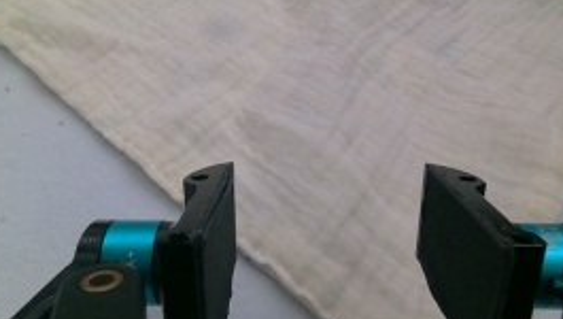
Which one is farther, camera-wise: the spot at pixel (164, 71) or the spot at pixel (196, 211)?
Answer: spot at pixel (164, 71)
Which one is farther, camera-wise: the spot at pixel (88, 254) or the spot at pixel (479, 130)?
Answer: spot at pixel (479, 130)
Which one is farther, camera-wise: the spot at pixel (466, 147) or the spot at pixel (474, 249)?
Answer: spot at pixel (466, 147)
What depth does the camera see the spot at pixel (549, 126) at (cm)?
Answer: 20.7
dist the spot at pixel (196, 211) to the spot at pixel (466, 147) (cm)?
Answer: 14.6
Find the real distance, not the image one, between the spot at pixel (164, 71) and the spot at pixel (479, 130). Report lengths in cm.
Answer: 14.0
